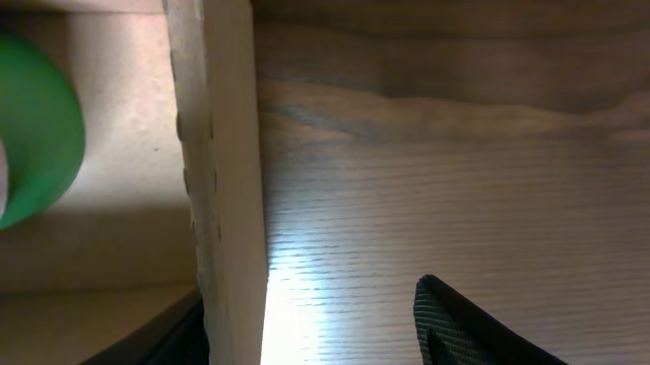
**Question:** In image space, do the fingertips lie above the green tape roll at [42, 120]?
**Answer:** No

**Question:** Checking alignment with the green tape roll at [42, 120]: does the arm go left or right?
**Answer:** Left

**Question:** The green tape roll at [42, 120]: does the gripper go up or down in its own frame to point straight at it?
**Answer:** Up

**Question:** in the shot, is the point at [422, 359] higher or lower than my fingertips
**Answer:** Lower

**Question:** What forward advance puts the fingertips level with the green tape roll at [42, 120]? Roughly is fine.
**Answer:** Roughly 4cm

